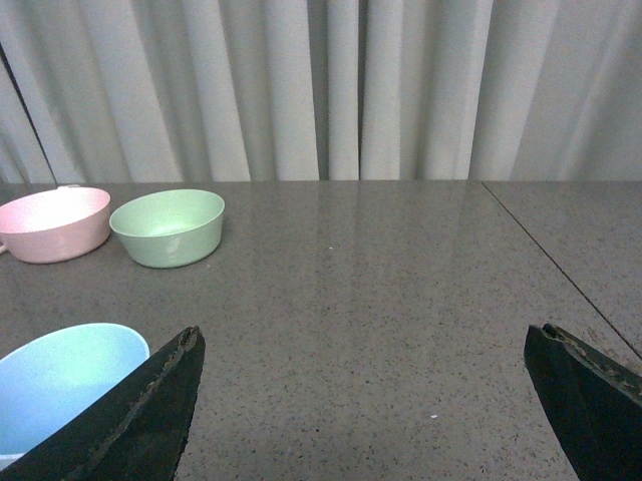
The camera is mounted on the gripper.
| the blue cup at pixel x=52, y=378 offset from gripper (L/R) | Left 15.3 cm |
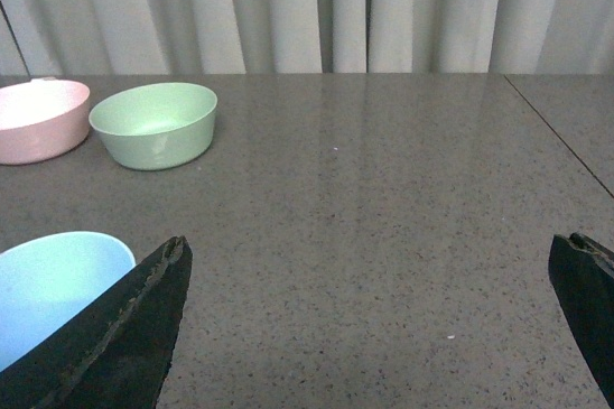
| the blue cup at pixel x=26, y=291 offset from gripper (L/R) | Left 15.2 cm |
